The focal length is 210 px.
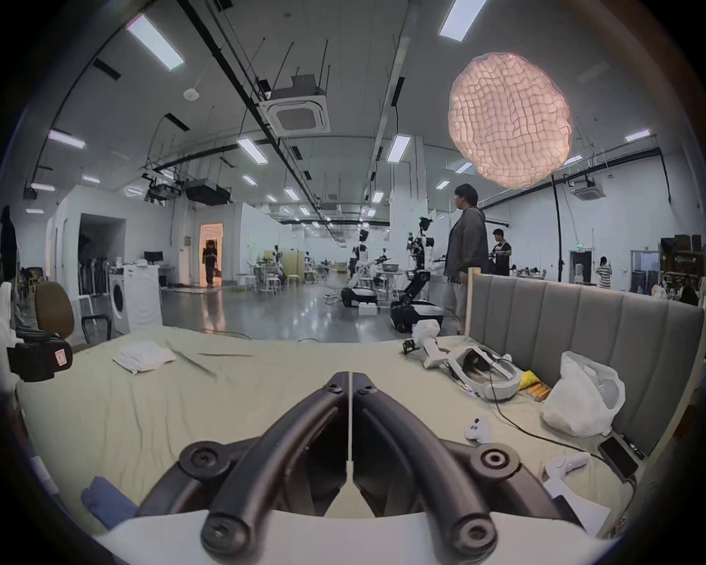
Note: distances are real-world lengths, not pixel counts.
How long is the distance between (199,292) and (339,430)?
250.41 inches

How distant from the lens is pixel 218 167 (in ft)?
17.648

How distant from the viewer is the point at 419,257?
8.634 feet

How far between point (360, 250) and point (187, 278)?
6129 mm

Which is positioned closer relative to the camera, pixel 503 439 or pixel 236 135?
pixel 503 439

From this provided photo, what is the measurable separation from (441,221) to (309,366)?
3745mm

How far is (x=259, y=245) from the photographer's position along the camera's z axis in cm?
702.1

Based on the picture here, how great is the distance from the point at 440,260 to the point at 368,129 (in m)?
4.600

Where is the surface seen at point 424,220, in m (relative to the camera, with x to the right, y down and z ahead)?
(0.954, -0.843, 2.624)

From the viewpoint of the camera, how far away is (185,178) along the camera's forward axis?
483.7 cm

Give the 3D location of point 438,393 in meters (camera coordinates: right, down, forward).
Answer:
(0.262, 0.343, 0.554)

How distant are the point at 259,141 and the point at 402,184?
163.06 inches

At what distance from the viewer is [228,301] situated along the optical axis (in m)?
4.148

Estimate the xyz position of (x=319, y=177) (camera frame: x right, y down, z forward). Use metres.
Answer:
(-1.258, -3.930, 7.101)

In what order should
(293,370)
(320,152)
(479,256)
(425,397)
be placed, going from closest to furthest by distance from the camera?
1. (425,397)
2. (293,370)
3. (479,256)
4. (320,152)

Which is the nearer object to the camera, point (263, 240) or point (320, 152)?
point (320, 152)

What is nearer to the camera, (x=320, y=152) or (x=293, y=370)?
(x=293, y=370)

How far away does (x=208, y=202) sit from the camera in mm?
5722

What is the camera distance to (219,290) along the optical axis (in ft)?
17.189

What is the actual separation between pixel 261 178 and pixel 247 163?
942 mm

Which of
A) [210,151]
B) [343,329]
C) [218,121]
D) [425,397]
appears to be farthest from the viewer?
[210,151]

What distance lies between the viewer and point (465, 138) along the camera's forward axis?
1.004 m

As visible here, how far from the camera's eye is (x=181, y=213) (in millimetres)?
5238
